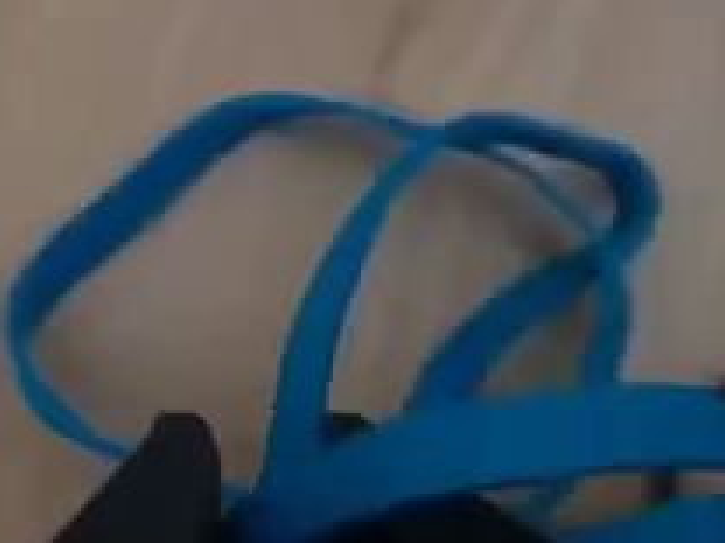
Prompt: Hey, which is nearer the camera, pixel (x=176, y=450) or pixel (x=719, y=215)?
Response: Pixel (x=176, y=450) is in front.

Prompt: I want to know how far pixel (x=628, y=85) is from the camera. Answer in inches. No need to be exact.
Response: I'd estimate 5 inches.

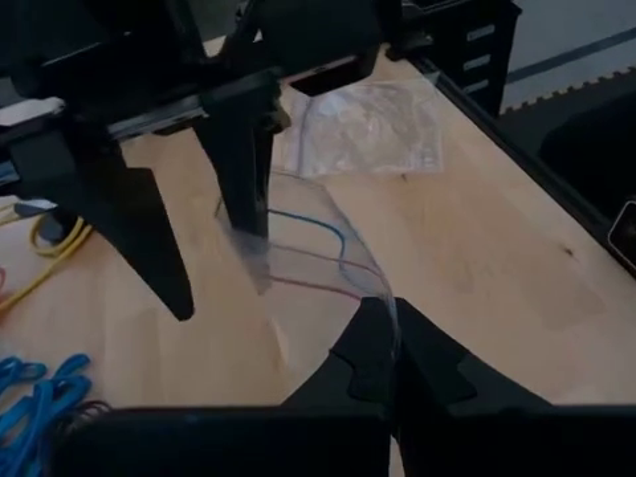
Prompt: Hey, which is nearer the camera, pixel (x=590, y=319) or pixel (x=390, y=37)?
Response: Pixel (x=590, y=319) is in front.

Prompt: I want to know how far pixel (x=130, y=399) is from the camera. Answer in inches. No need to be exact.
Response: I'd estimate 12 inches.

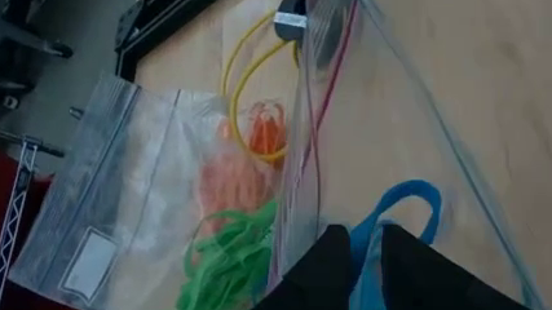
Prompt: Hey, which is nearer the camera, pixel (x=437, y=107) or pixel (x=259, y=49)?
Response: Pixel (x=437, y=107) is in front.

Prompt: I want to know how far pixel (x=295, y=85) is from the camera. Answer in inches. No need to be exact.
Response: I'd estimate 14 inches.

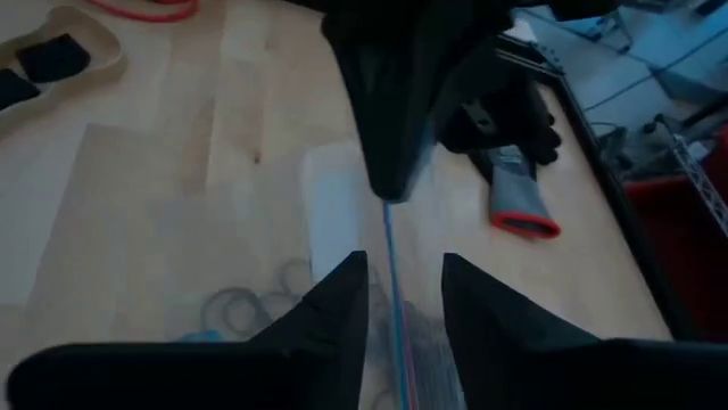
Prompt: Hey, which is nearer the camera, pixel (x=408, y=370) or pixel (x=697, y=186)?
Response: Pixel (x=408, y=370) is in front.

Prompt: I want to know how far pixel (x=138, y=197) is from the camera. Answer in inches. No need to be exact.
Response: I'd estimate 10 inches.

